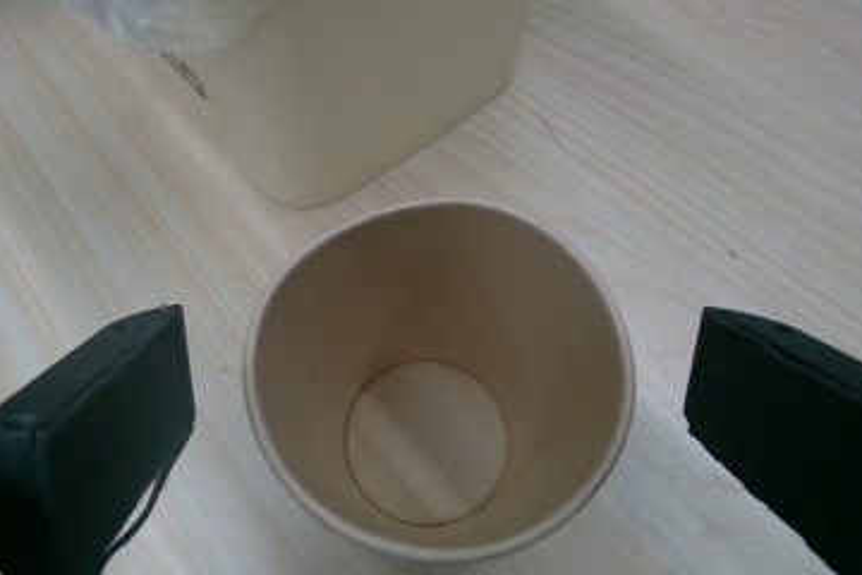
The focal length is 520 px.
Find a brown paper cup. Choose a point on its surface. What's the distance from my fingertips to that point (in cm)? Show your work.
Where the fingertips would meet: pixel (430, 317), depth ≈ 11.2 cm
Brown paper cup: pixel (441, 365), depth ≈ 18.1 cm
Ahead = object depth - fingertip depth = 18.1 - 11.2 = 6.9 cm
Right of the fingertips ≈ 0.9 cm
Down from the fingertips ≈ 2.1 cm
Straight-line distance = sqrt(ahead^2 + right^2 + down^2) = sqrt(6.9^2 + 0.9^2 + 2.1^2) = 7.3 cm
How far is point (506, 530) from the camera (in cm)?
8.7
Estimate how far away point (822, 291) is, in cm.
19.2
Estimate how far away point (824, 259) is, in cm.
19.8
